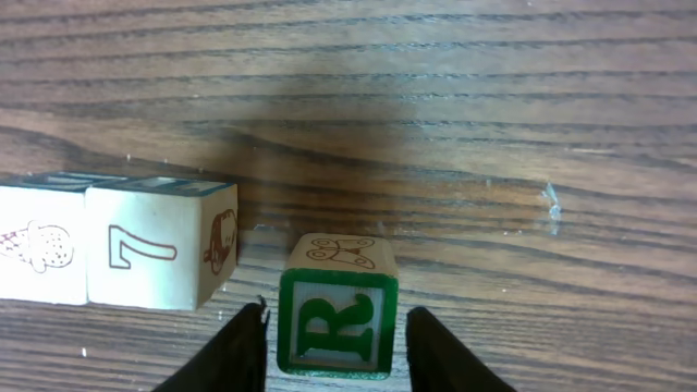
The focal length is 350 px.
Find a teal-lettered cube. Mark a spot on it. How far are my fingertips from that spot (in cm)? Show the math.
Where the fingertips would meet: at (344, 324), depth ≈ 9.5 cm
Teal-lettered cube: at (340, 283), depth ≈ 8.1 cm
Ahead = object depth - fingertip depth = 8.1 - 9.5 = -1.4 cm
Right of the fingertips ≈ -0.1 cm
Down from the fingertips ≈ -1.5 cm
Distance = sqrt(ahead^2 + right^2 + down^2) = sqrt((-1.4)^2 + (-0.1)^2 + (-1.5)^2) = 2.1 cm
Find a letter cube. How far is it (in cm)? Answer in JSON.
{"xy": [163, 219], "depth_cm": 8.7}
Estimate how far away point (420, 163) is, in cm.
11.2
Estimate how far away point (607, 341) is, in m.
0.120
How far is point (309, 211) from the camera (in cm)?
11.6
